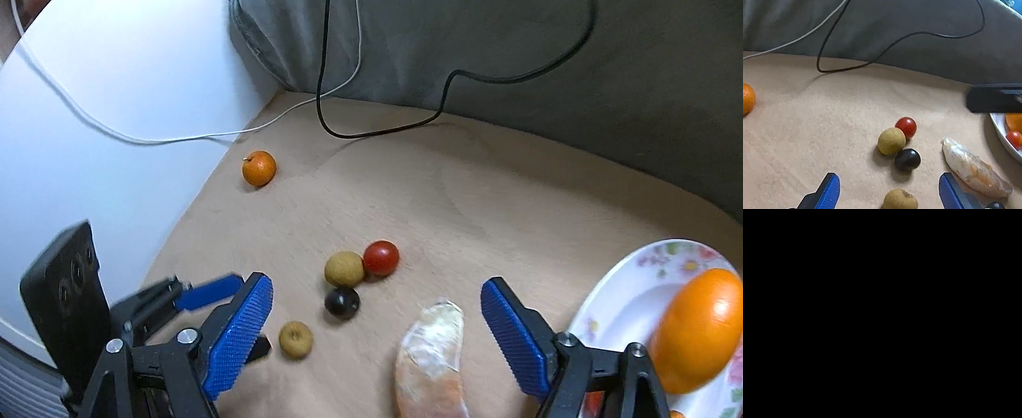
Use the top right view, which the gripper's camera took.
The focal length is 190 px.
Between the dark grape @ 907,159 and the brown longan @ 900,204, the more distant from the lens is the dark grape.
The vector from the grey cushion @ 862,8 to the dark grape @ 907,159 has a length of 0.22 m.
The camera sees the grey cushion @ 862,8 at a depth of 0.24 m.
